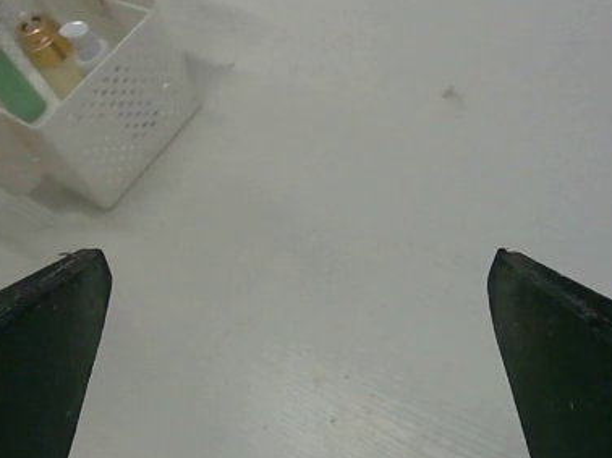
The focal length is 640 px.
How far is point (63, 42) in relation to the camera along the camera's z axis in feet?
1.569

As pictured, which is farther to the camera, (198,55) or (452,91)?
(198,55)

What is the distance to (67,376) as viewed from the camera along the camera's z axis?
12.7 cm

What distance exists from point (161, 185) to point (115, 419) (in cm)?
17.5

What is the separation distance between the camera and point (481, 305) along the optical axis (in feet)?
1.239

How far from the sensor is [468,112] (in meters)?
0.452

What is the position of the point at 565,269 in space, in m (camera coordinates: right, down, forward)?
(0.151, 0.023, 0.376)

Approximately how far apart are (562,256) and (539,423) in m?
0.284

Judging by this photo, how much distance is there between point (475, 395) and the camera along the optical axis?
0.353 m

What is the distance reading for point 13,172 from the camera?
44.2 cm

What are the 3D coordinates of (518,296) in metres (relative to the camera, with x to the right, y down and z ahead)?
(0.042, 0.013, 0.129)

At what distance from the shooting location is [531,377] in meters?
0.123

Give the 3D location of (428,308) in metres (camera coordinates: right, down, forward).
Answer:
(0.072, 0.046, 0.384)

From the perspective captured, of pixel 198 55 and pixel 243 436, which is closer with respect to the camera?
pixel 243 436

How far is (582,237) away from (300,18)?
303mm

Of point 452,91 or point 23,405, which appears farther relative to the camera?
point 452,91

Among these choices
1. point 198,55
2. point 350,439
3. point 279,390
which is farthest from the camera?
point 198,55

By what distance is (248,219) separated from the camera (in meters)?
0.449

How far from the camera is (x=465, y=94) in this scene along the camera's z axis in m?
0.460

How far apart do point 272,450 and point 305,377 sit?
44mm

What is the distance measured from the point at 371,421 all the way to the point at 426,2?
342 mm

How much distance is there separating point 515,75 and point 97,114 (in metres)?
0.300

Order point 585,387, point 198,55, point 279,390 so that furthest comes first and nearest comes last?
point 198,55 → point 279,390 → point 585,387
